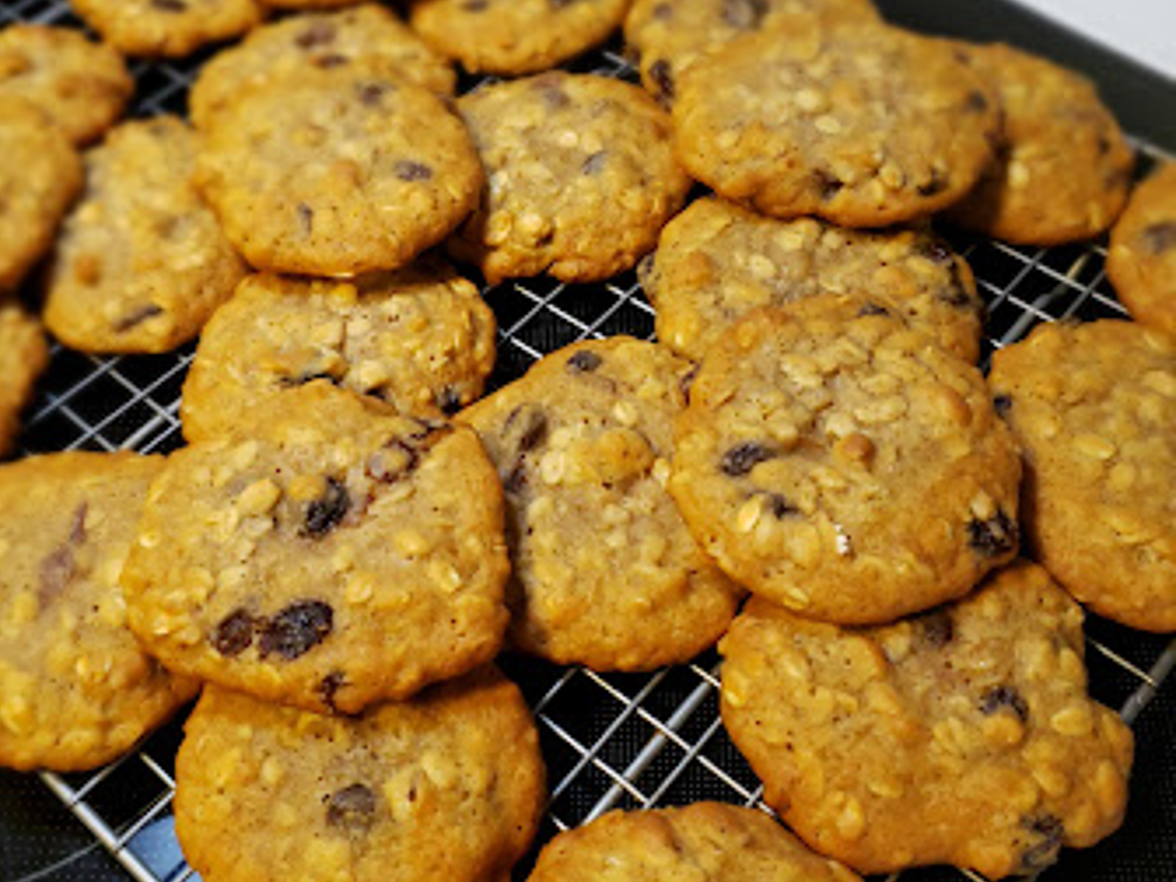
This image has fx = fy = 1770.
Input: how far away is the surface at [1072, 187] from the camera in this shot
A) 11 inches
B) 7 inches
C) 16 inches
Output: C
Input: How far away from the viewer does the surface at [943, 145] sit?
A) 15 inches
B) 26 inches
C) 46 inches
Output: A
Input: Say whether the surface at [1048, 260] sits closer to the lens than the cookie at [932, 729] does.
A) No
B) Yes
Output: A
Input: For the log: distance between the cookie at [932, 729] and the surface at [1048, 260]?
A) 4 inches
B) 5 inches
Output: B
